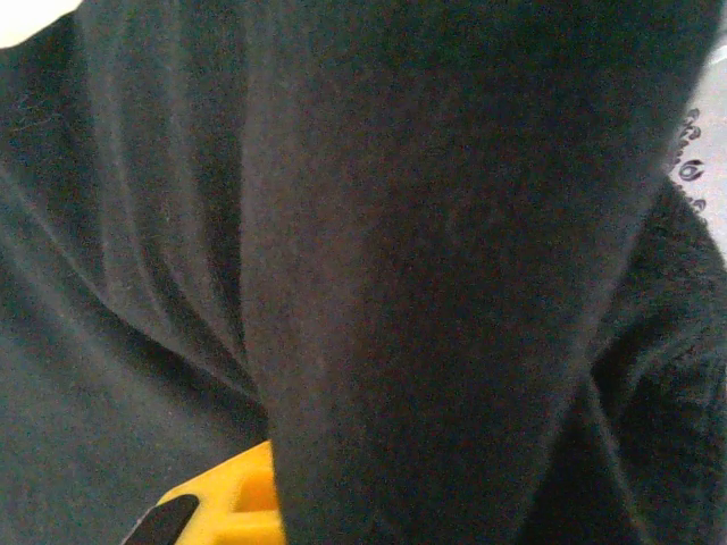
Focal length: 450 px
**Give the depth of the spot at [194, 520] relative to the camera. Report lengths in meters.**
It's roughly 0.058m from the lens.

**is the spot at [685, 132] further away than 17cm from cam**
Yes

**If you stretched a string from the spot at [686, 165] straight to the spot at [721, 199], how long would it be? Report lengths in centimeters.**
About 3.3cm.

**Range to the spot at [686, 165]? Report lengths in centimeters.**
That's 29.1cm.

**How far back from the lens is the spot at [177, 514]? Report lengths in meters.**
About 0.059m from the camera.

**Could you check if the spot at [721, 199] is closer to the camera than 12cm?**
No

